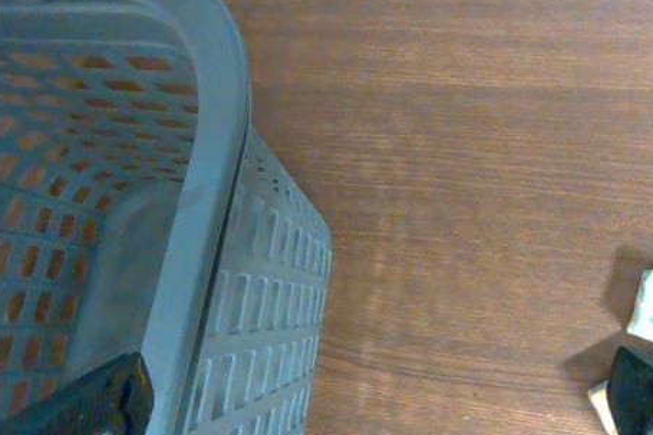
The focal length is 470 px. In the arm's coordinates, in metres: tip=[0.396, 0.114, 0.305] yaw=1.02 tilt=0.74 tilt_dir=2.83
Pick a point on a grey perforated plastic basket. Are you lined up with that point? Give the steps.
Grey perforated plastic basket: at (128, 237)
Where the gripper would land if it went straight down: (459, 344)
Error right in the picture ~ -0.313 m
Error up in the picture ~ 0.097 m
Picture right, in the arm's axes = (cos(yaw), sin(yaw)) = (cos(1.02), sin(1.02)) = (0.523, 0.852)
Picture up, in the arm's axes = (-sin(yaw), cos(yaw)) = (-0.852, 0.523)
Move = error right * picture right + error up * picture up = -0.313 * (0.523, 0.852) + 0.097 * (-0.852, 0.523) = (-0.246, -0.216) m
Goal = tip + move = (0.396, 0.114) + (-0.246, -0.216) = (0.150, -0.102) m
Distance to move = sqrt((-0.246)**2 + (-0.216)**2) = 0.327 m
Lined up (within 0.02 m)? 0.327 >= 0.02, so no
